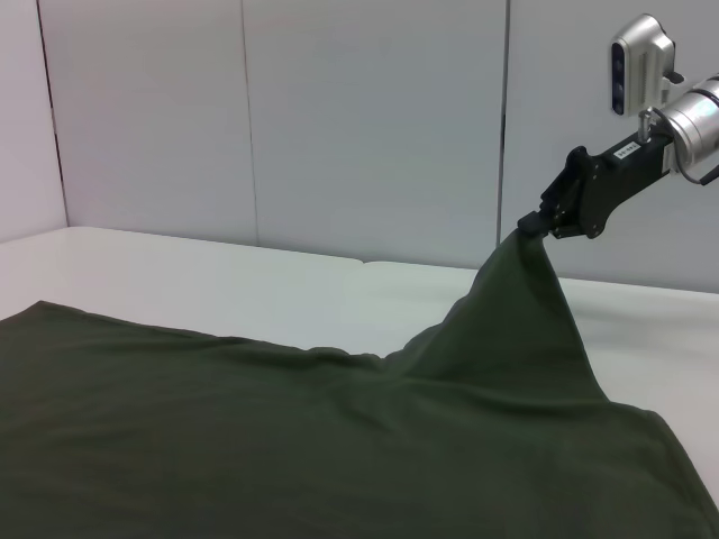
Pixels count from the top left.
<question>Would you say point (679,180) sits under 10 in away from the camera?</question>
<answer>no</answer>
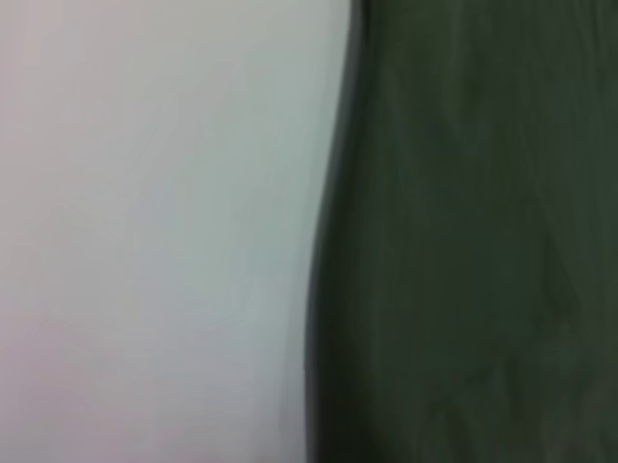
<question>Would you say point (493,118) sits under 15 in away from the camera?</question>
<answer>yes</answer>
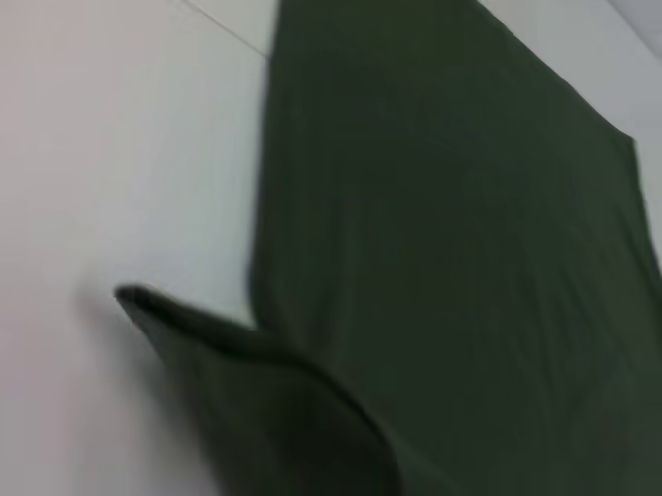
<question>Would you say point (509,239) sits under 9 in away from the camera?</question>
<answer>no</answer>
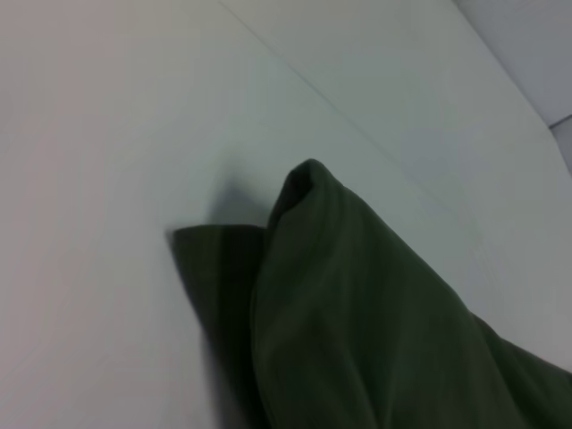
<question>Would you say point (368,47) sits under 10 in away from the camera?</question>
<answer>no</answer>
